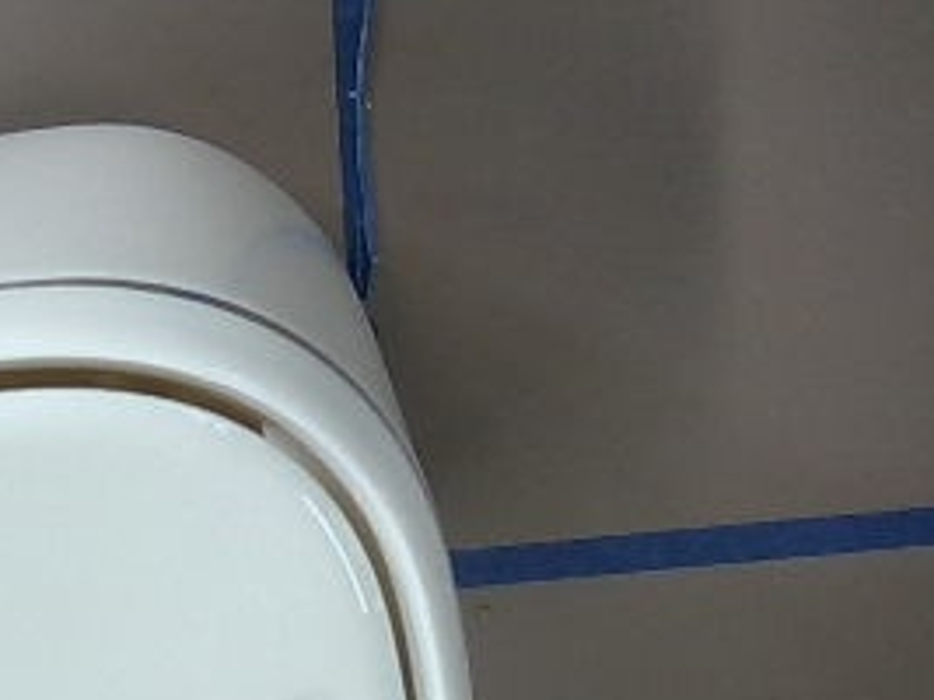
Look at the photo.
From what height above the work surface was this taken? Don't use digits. Thirty-two centimetres
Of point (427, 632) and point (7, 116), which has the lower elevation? Point (7, 116)
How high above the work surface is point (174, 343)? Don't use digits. Thirteen centimetres
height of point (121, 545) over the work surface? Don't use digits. Fourteen centimetres
